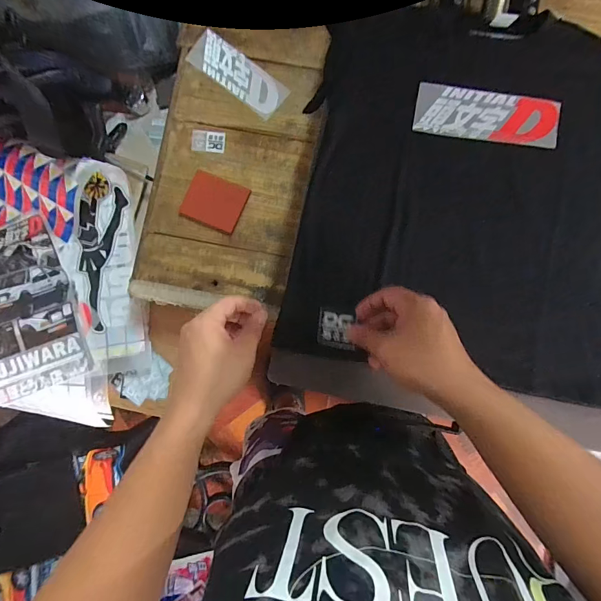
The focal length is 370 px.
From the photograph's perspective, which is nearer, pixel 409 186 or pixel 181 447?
pixel 181 447

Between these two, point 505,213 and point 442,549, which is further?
point 505,213

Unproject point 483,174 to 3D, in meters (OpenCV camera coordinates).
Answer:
(0.217, -0.149, 0.438)

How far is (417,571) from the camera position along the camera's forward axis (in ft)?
0.761

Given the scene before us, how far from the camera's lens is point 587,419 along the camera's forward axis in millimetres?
398

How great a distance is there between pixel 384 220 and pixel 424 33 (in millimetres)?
260

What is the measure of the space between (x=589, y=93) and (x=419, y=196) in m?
0.242

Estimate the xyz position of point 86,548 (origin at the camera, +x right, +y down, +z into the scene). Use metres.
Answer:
(-0.159, 0.184, 0.274)

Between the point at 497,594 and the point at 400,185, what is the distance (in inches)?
14.97

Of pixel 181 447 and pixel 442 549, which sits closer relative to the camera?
pixel 442 549

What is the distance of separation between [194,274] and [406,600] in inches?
18.91

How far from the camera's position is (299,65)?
1.929ft

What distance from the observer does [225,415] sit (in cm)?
124.0

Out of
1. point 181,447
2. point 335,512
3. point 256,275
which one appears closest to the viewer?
point 335,512

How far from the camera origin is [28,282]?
658 millimetres

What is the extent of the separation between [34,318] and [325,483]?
0.600 metres

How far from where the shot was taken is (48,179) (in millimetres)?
607

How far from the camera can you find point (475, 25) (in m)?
0.499

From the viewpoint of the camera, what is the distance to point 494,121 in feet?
1.450

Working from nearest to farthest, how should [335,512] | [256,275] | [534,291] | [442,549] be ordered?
[442,549], [335,512], [534,291], [256,275]

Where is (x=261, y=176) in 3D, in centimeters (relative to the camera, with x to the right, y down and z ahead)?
(-6.2, -19.6, 58.4)

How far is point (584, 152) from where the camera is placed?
436mm

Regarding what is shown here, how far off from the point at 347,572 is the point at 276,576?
0.138 feet
